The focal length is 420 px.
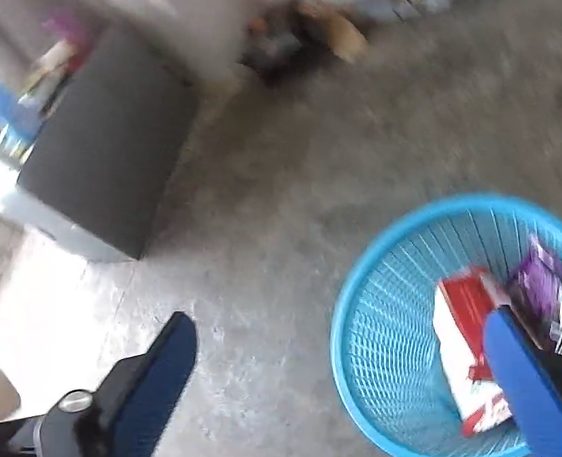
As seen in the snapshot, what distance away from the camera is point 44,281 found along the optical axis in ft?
4.88

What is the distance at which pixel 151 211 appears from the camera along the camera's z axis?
3.716 feet

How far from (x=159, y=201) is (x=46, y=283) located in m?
0.72

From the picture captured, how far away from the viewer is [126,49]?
1078mm

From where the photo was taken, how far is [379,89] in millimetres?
834

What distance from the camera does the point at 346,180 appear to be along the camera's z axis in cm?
77.0

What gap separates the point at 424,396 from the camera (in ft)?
1.35

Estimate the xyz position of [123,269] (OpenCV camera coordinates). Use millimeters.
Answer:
(-443, 117, 1117)

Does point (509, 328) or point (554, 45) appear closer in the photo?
point (509, 328)

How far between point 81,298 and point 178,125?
0.61 meters

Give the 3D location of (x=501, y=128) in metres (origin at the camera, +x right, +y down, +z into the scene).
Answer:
(0.360, -0.165, 0.611)

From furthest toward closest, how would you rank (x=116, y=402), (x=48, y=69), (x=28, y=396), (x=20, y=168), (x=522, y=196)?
1. (x=28, y=396)
2. (x=48, y=69)
3. (x=20, y=168)
4. (x=522, y=196)
5. (x=116, y=402)

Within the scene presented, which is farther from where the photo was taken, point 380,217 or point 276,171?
point 276,171

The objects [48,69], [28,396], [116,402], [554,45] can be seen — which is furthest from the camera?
[28,396]

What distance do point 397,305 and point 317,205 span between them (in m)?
0.39

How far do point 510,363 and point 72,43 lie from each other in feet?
4.07

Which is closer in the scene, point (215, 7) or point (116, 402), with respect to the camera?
point (116, 402)

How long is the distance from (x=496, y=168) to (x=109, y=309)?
995 millimetres

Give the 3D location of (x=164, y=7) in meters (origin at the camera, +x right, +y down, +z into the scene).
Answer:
(-0.343, -0.604, 1.028)

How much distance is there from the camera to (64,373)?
109.8cm

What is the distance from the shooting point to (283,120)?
38.76 inches

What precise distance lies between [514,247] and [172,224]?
2.815ft

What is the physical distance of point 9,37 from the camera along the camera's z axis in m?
1.05
